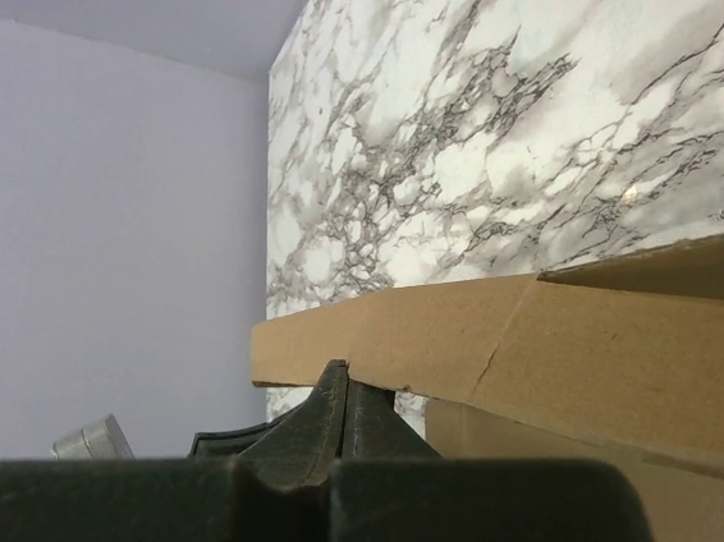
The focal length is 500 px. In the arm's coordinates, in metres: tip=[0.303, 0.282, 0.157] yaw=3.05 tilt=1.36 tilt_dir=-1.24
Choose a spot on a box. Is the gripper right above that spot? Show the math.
Box: at (641, 354)
Where the gripper would land: (653, 386)
Error right in the image ≈ 0.074 m (as if seen from straight overhead; perspective puts the point's pixel left of the landing spot)
Error up in the image ≈ -0.002 m
Image right, in the arm's axes = (cos(yaw), sin(yaw)) = (cos(3.05), sin(3.05)) = (-0.996, 0.091)
Image up, in the arm's axes = (-sin(yaw), cos(yaw)) = (-0.091, -0.996)
Move = error right · image right + error up · image up = 0.074 · (-0.996, 0.091) + (-0.002) · (-0.091, -0.996) = (-0.074, 0.009) m
Goal = tip + move = (0.303, 0.282) + (-0.074, 0.009) = (0.229, 0.291) m
Length of the move = √((-0.074)² + 0.009²) = 0.075 m
Lined up (within 0.02 m)? 0.075 ≥ 0.02, so no
